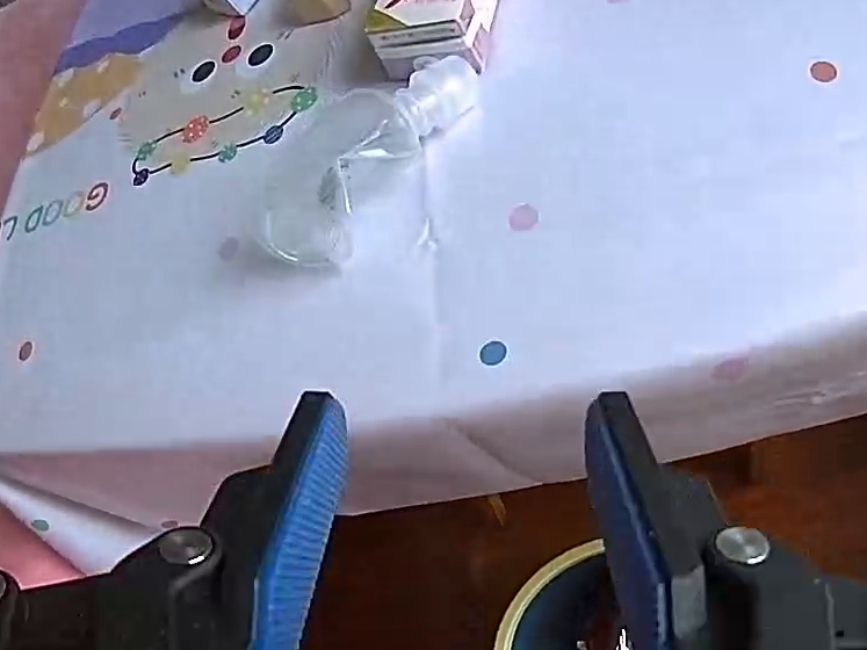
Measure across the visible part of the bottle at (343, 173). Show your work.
Physical size ≈ 12.3 cm
Endpoints: (277, 257), (435, 60)
Size in pixels = √((435 - 277)² + (257 - 60)²) = 253 px
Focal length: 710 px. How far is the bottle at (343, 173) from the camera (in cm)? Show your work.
Distance = focal length · physical size / size in pixels = 710 · 12.3 / 253 = 34.5 cm
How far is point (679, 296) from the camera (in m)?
0.270
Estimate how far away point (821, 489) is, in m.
0.815
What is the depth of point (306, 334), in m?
0.309
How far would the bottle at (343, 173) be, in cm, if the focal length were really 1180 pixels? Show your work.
Distance = focal length · physical size / size in pixels = 1180 · 12.3 / 253 = 57.4 cm
